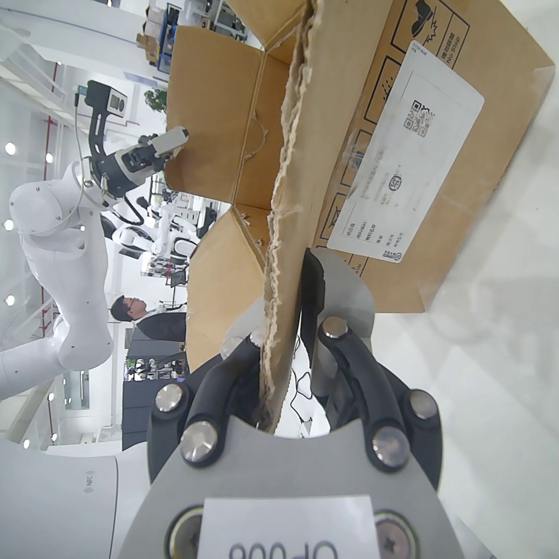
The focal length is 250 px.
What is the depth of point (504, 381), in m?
0.189
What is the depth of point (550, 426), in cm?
15.8
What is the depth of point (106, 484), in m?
0.355
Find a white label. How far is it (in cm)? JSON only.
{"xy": [431, 109], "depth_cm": 14.6}
